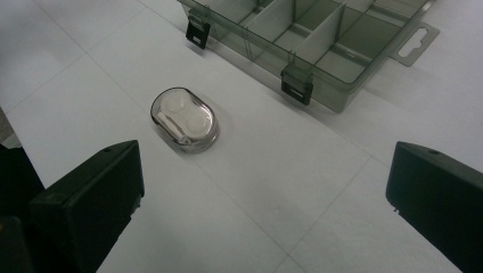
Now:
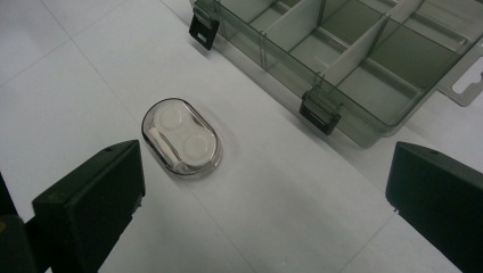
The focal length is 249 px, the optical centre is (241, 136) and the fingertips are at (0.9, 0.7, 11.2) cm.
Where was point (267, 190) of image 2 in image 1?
[259, 154]
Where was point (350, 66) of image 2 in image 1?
[321, 49]
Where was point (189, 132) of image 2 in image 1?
[190, 113]
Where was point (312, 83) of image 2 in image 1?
[287, 61]
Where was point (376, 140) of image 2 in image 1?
[345, 101]
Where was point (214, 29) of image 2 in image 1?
[206, 30]
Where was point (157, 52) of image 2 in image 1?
[160, 56]
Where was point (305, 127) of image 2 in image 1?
[288, 102]
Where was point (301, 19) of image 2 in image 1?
[277, 16]
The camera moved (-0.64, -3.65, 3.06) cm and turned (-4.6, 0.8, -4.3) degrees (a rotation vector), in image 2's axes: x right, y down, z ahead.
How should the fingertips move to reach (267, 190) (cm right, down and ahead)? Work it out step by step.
In image 1: (259, 154)
Lens distortion: small
With the camera's turn undone = (259, 154) rotated by (4.6, -0.8, 4.3) degrees = (255, 135)
Disparity in y = 135 - 190 = -55 px
Pixels from centre = 135 - 136 = -1 px
Depth = (focal length · move down - pixels from centre · move ahead) / disparity = (249 · (-3.65) - (-1) · 3.06) / (-55) = (-908.85 - (-3.06)) / (-55) = -905.79 / (-55) = 16.5 cm
Right of the camera = (x - centre x) · depth / focal length = (267 - 241) · 16.5 / 249 = 1.7 cm
Down from the camera = (y - centre y) · depth / focal length = (190 - 136) · 16.5 / 249 = 3.6 cm
Offset = (right, down, depth) - fingertips = (1.7, 3.6, 16.5) - (0.9, 0.7, 11.2) = (0.8, 2.9, 5.3) cm
Is that point where the fingertips would close? no
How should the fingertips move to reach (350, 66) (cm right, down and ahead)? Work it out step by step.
In image 1: (321, 49)
Lens distortion: small
With the camera's turn undone = (321, 49) rotated by (4.6, -0.8, 4.3) degrees = (327, 33)
Disparity in y = 33 - 66 = -33 px
Pixels from centre = 33 - 136 = -103 px
Depth = (focal length · move down - pixels from centre · move ahead) / disparity = (249 · (-3.65) - (-103) · 3.06) / (-33) = (-908.85 - (-315.18)) / (-33) = -593.67 / (-33) = 18.0 cm
Right of the camera = (x - centre x) · depth / focal length = (350 - 241) · 18.0 / 249 = 7.9 cm
Down from the camera = (y - centre y) · depth / focal length = (66 - 136) · 18.0 / 249 = -5.1 cm
Offset = (right, down, depth) - fingertips = (7.9, -5.1, 18.0) - (0.9, 0.7, 11.2) = (7.0, -5.8, 6.8) cm
Is that point where the fingertips would close? no
